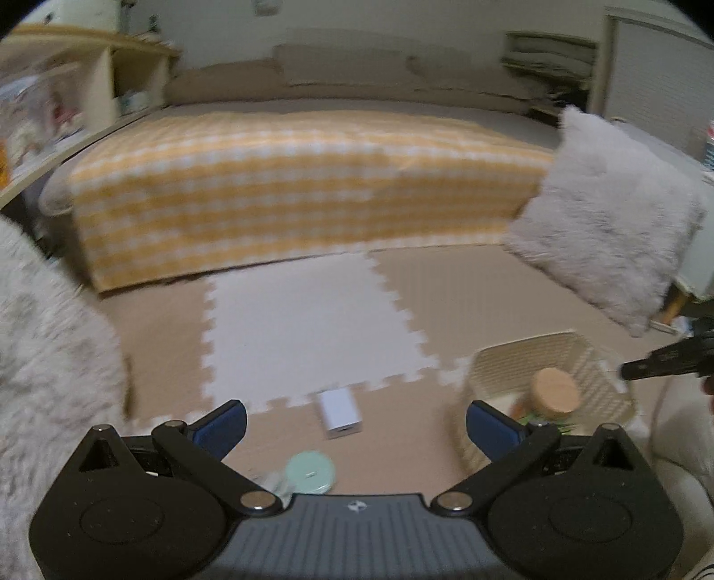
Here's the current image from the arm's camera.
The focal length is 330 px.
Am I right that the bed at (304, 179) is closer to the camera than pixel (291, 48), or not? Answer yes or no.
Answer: Yes
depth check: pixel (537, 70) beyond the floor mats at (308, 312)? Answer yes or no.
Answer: Yes
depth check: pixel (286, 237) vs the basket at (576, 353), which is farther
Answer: Pixel (286, 237)
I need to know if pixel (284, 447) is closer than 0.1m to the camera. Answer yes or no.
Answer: No
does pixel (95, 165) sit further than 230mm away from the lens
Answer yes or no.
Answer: Yes
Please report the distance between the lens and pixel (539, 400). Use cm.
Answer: 32.8cm
